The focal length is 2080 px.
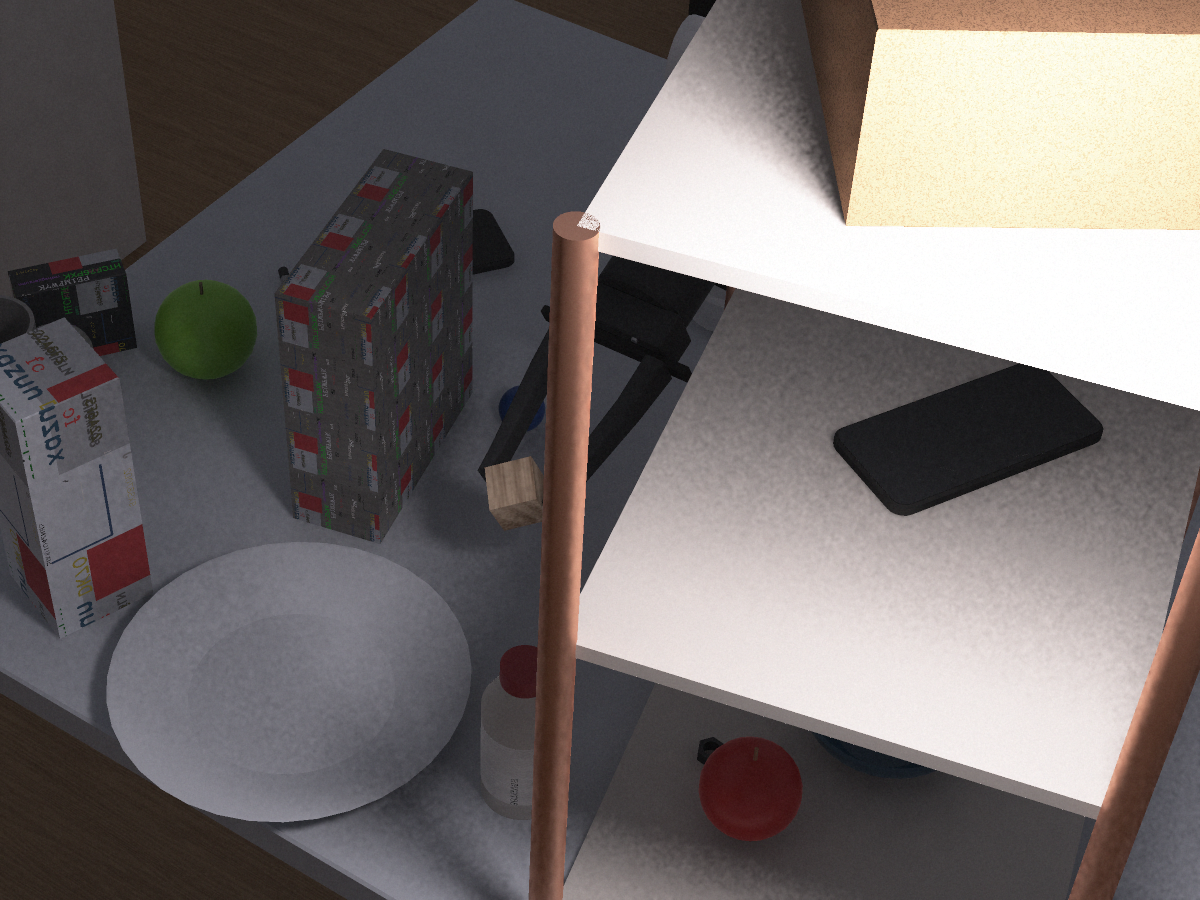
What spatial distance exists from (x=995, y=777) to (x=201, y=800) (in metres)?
0.509

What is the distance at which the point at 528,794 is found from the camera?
126.2 centimetres

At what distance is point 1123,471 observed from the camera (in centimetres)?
113.7

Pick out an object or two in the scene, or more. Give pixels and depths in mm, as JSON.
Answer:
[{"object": "bottle", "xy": [510, 735], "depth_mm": 1223}, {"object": "box", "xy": [81, 297], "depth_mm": 1523}]

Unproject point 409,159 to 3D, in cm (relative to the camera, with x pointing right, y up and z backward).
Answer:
(-13.0, 19.9, -141.9)

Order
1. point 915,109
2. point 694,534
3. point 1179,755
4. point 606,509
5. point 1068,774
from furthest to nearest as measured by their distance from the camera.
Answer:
point 606,509
point 1179,755
point 694,534
point 1068,774
point 915,109

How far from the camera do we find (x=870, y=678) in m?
1.023

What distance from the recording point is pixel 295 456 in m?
1.410

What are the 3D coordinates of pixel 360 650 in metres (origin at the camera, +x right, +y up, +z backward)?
(-0.158, -0.132, -1.366)

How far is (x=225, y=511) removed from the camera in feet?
4.781

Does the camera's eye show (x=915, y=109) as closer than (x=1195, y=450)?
Yes

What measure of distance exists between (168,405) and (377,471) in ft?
0.739

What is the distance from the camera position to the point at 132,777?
2.418 meters

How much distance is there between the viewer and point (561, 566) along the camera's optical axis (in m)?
0.982

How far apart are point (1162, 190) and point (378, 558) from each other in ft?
2.269

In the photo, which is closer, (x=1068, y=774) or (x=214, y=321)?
(x=1068, y=774)

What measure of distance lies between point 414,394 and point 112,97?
1.657 meters

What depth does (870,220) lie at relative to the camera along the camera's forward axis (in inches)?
33.79
